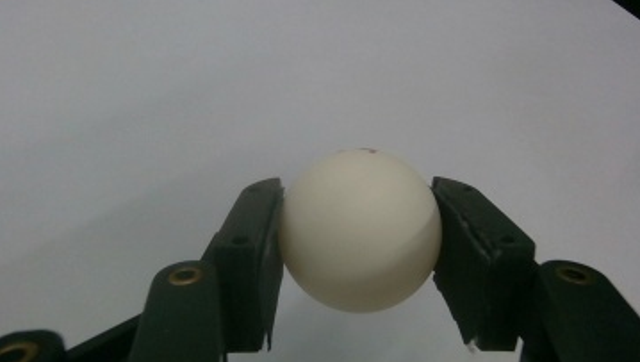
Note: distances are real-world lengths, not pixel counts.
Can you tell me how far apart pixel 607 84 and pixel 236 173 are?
317 millimetres

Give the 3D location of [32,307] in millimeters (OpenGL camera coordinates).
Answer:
(-104, -46, -137)

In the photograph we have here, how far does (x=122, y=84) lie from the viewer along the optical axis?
0.199m

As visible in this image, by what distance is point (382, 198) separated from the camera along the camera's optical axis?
7.0cm

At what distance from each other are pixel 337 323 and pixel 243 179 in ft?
0.262

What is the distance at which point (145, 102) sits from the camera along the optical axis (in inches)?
7.74

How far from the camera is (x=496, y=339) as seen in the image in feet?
0.213

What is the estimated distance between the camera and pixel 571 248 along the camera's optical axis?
216mm

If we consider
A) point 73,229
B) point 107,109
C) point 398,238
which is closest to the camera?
point 398,238

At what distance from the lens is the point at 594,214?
0.235m

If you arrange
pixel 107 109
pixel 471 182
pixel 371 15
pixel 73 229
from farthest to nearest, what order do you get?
pixel 371 15, pixel 471 182, pixel 107 109, pixel 73 229

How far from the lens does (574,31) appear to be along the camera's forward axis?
1.163ft

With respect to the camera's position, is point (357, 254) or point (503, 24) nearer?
point (357, 254)

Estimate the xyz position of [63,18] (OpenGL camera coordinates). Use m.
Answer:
(-0.143, 0.090, -0.213)

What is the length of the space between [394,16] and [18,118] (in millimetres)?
248

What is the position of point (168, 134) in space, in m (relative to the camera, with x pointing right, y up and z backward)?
(-0.075, 0.023, -0.190)

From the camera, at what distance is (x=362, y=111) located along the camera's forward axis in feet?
0.762

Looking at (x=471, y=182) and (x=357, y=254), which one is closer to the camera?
(x=357, y=254)

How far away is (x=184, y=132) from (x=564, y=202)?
22.3 centimetres

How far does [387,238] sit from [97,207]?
0.464 ft

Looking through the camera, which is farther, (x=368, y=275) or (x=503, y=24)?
(x=503, y=24)

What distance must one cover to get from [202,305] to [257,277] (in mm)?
13

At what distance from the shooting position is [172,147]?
0.187m
